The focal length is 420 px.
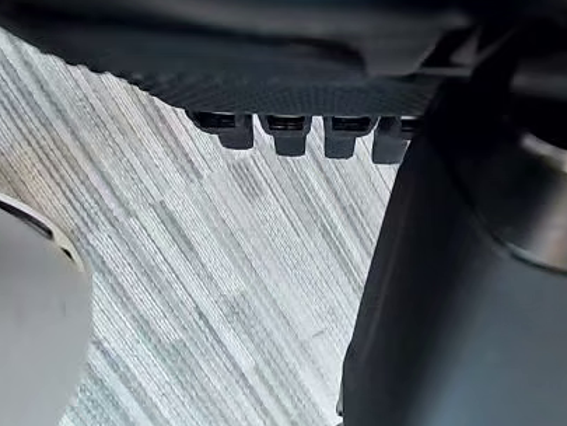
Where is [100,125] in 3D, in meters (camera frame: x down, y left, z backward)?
(-0.111, 0.230, -0.556)

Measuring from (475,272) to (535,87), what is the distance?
0.070ft

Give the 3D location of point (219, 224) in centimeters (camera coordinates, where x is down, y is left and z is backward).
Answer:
(1.7, 8.9, -59.6)

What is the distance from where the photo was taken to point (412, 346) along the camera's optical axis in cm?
5.4

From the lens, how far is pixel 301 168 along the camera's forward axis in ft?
1.89

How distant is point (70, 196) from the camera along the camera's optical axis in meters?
0.58

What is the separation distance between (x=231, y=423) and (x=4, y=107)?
0.53 metres

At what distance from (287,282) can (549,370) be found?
0.58 m

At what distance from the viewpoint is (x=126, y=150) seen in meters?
0.57

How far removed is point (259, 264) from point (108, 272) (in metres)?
0.20

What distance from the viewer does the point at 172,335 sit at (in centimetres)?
62.7

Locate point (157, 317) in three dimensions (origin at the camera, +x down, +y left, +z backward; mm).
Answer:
(149, 178, -621)

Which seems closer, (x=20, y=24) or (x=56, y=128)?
(x=20, y=24)

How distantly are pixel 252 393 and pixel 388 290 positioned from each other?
2.117ft

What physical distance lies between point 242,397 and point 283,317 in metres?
0.14

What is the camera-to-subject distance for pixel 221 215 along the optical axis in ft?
1.94

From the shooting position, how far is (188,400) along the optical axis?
64.7cm

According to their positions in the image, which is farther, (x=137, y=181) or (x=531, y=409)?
(x=137, y=181)

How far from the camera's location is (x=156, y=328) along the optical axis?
624mm

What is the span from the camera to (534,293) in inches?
1.65
